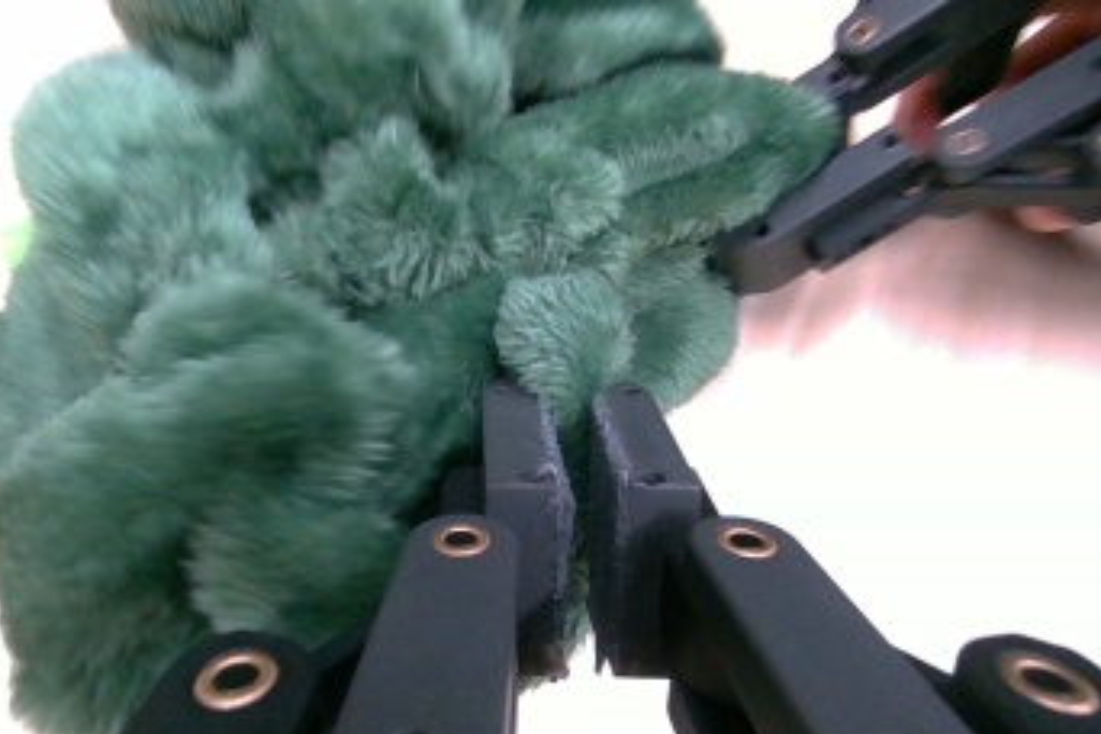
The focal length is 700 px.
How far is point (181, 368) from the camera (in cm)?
7.4
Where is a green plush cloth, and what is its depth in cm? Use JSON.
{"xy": [381, 201], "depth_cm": 8.9}
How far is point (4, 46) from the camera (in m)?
0.15
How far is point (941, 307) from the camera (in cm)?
18.9
